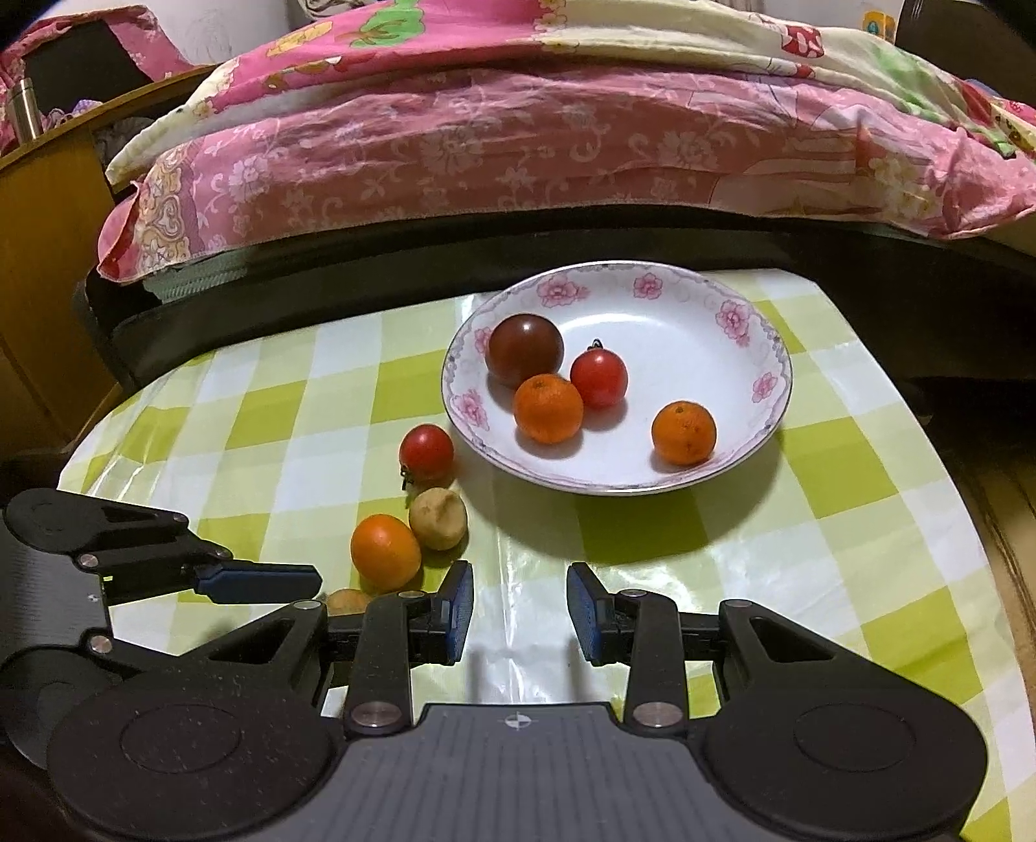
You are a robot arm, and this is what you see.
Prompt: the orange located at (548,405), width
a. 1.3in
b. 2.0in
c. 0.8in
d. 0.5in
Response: a

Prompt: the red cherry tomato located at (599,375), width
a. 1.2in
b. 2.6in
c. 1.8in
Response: a

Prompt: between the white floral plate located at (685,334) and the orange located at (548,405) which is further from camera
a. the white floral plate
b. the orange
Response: a

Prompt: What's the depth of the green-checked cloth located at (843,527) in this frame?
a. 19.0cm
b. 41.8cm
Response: a

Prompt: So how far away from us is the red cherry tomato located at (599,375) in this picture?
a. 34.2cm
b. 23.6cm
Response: b

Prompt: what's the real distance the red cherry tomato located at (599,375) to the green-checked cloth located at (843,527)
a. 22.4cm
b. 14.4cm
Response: b

